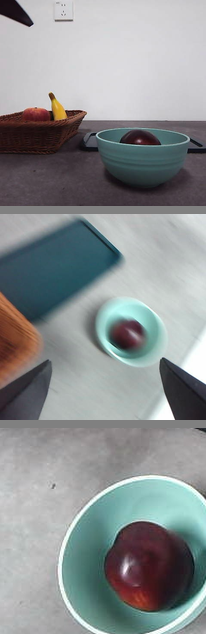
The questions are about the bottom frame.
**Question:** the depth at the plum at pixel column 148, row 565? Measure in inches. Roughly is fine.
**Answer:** around 13 inches

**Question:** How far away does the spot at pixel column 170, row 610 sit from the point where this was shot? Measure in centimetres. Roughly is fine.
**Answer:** around 35 centimetres

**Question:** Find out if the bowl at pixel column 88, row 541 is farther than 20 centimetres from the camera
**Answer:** yep

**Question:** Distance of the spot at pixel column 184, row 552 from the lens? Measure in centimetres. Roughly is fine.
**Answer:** around 34 centimetres

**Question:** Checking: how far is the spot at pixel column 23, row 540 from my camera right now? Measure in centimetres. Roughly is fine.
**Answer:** around 45 centimetres

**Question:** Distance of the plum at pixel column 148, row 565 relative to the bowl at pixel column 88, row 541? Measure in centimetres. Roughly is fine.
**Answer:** around 7 centimetres

